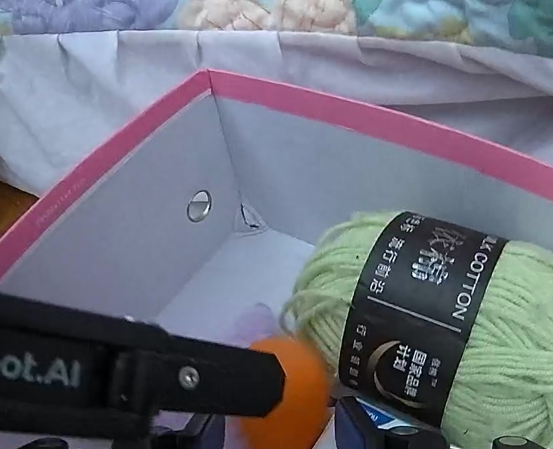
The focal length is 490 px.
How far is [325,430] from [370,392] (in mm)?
22

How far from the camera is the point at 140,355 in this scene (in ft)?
0.250

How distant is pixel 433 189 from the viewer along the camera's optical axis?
204 millimetres

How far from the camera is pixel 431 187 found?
0.204 metres

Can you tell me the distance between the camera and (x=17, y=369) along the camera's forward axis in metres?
0.061

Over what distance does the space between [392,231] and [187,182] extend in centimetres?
12.6

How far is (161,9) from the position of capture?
273 millimetres

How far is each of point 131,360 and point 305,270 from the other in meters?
0.119

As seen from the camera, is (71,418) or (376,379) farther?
(376,379)

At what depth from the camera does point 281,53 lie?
27.1 centimetres

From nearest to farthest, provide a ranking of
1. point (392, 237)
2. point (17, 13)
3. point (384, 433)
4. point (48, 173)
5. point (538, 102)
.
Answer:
1. point (384, 433)
2. point (392, 237)
3. point (538, 102)
4. point (17, 13)
5. point (48, 173)

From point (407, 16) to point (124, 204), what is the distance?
16.4 centimetres

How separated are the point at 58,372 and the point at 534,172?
0.169 meters

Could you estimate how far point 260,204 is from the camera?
29.6 centimetres

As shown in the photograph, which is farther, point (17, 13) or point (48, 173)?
point (48, 173)

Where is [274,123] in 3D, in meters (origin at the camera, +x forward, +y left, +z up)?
(0.237, 0.001, 0.049)

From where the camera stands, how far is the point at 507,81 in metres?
0.219

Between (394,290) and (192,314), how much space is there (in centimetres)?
14.3

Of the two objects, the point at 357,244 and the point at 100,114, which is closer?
the point at 357,244

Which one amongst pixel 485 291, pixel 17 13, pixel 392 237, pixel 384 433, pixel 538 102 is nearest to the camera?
pixel 384 433

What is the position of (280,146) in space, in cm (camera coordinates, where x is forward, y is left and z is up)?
(24.7, -0.2, 4.0)

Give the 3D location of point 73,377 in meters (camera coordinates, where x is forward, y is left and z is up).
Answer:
(0.068, 0.031, -0.023)

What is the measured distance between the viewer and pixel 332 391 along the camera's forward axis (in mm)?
182
